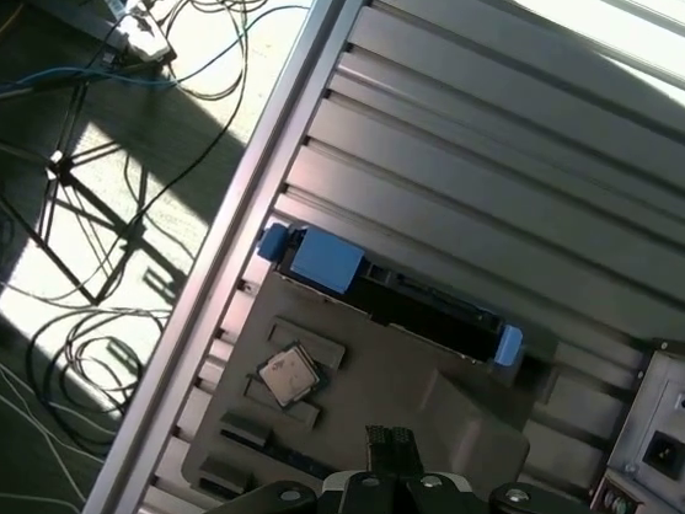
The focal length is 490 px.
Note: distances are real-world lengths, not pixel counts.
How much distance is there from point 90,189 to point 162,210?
19.1 centimetres

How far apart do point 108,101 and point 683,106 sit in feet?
4.069

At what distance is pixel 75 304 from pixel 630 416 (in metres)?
1.231

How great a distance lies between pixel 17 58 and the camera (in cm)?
121.6

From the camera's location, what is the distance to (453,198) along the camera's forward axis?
36.7cm

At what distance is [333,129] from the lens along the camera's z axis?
1.217ft

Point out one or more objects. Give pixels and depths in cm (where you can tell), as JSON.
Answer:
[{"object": "disk", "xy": [385, 296], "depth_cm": 20.9}, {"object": "ribbed bench", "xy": [551, 122], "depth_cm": 36.8}, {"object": "grey tray", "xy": [440, 391]}, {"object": "processor chip", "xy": [287, 375], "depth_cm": 34.2}]

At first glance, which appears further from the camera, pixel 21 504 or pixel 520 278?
pixel 21 504

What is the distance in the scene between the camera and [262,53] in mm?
1232

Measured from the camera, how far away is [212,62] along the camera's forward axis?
1.232 m

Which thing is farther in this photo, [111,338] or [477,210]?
[111,338]

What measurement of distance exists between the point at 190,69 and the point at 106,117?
24.1cm

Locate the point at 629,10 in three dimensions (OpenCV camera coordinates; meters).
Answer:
(0.224, -0.193, 0.373)

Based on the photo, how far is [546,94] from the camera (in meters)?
0.369

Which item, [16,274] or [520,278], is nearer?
[520,278]

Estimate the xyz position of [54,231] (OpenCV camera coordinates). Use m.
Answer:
(-0.718, -0.063, 1.222)

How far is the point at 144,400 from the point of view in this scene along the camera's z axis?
363 millimetres

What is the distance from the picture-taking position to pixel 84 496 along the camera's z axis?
47.41 inches
